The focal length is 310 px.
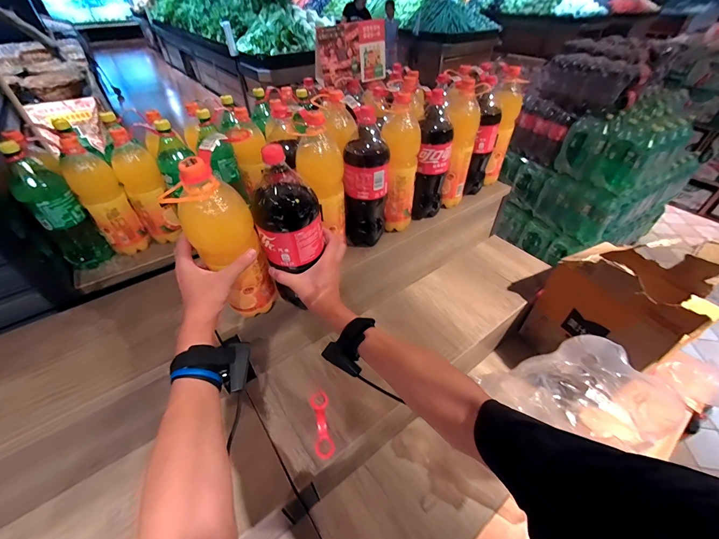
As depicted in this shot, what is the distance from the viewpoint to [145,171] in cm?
71.7

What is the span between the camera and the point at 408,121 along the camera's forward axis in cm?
69.4

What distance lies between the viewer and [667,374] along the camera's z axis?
0.937 meters

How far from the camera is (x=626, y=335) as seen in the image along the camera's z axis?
764 millimetres

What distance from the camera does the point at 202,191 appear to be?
15.61 inches

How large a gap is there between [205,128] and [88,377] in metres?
0.588

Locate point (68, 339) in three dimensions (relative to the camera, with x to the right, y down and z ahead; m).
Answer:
(-0.576, 0.139, 0.611)

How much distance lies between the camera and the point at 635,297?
713mm

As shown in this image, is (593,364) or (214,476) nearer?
(214,476)

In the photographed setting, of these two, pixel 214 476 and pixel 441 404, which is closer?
pixel 214 476

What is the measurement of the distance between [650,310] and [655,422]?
0.253m

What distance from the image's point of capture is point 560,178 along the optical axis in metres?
1.867

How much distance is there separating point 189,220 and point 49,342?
47.1 centimetres

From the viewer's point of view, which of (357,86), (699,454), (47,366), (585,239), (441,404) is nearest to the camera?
(441,404)

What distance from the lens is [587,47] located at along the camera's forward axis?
1967 mm

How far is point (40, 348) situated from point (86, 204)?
0.316 m

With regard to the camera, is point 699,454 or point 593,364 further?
point 699,454

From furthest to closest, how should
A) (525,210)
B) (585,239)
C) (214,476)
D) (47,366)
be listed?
(525,210) > (585,239) > (47,366) > (214,476)

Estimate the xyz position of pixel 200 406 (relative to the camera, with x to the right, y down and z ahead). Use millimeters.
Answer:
(-186, 160, 361)

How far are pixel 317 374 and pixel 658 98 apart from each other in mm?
2252

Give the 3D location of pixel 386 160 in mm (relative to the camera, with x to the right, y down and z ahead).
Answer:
(60, -243, 690)

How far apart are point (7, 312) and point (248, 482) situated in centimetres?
59.1

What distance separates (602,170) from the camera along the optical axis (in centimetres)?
168.2
